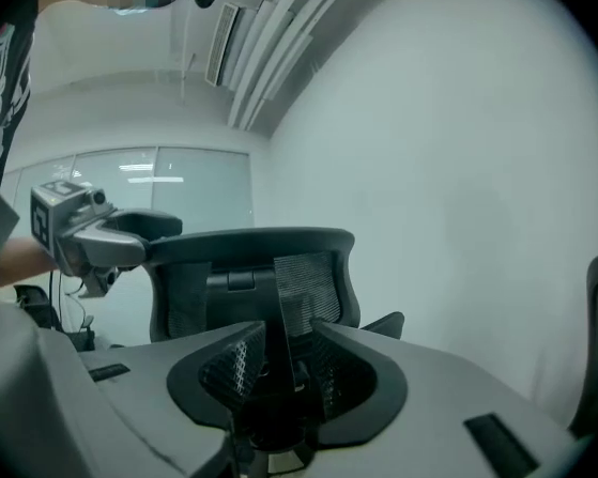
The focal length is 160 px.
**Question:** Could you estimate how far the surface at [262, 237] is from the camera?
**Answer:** 144 millimeters

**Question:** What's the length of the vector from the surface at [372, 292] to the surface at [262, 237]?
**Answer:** 901 millimeters

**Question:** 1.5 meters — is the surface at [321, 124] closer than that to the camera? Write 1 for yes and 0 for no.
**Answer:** 1

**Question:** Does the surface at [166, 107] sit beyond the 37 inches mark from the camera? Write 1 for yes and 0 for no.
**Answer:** 1

